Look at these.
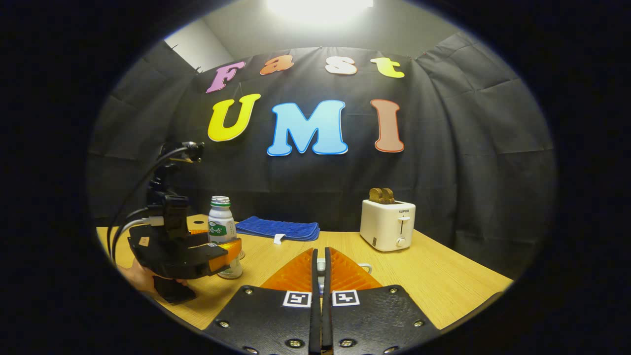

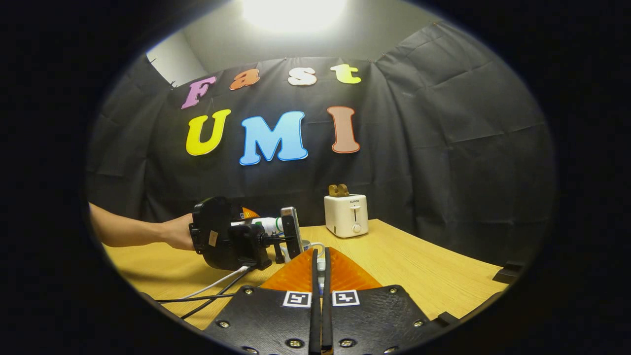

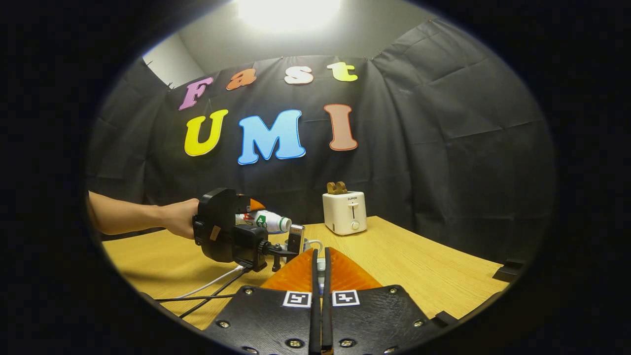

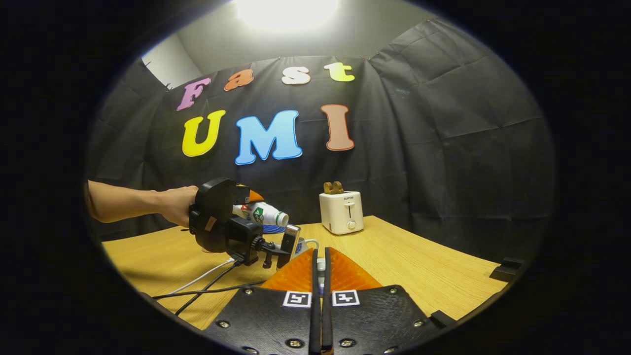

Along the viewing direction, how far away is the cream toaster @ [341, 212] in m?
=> About 0.519 metres
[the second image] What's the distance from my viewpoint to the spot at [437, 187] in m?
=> About 0.511 metres
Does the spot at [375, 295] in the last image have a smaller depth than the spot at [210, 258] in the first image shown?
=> Yes
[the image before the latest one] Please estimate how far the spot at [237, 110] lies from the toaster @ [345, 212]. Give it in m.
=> About 0.894 metres
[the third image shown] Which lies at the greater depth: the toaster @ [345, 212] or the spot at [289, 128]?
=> The spot at [289, 128]
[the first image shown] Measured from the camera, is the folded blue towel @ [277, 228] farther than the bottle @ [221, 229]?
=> Yes
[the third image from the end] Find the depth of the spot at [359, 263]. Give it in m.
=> About 0.308 metres
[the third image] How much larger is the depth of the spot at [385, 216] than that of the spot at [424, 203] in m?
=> About 0.174 metres
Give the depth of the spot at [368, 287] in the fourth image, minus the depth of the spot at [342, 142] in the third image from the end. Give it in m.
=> -0.732 metres
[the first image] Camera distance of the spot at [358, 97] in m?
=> About 0.687 metres
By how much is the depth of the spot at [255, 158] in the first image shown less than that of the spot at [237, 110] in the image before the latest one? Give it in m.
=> 0.105 metres
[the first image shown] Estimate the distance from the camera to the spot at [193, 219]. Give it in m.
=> About 0.622 metres
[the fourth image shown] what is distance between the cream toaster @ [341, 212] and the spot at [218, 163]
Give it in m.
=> About 0.703 metres
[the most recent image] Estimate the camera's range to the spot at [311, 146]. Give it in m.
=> About 0.791 metres
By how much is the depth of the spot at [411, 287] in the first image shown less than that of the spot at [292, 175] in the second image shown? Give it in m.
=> 0.568 metres
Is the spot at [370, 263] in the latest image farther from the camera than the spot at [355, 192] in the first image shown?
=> No
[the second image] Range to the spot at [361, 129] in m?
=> About 0.818 metres
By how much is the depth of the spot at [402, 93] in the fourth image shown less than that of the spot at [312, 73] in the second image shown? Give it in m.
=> 0.249 metres
